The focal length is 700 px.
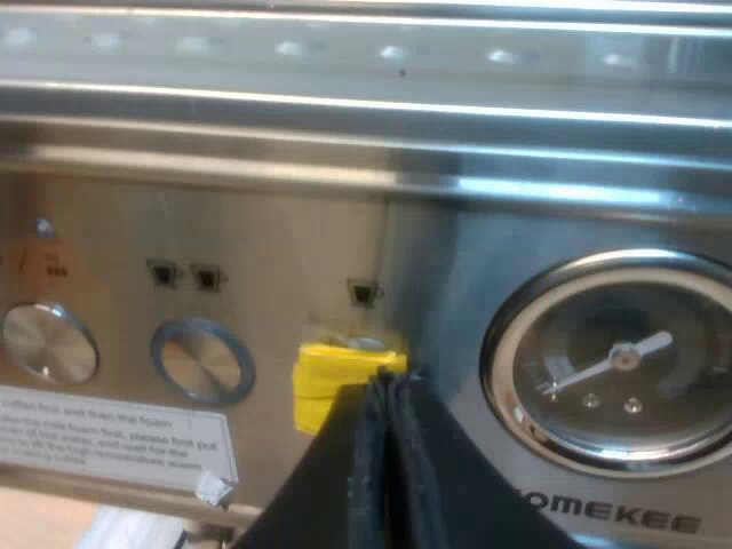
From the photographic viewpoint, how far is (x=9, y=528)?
1.369 ft

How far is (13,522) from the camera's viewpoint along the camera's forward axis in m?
0.42

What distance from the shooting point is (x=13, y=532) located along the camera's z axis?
1.364ft
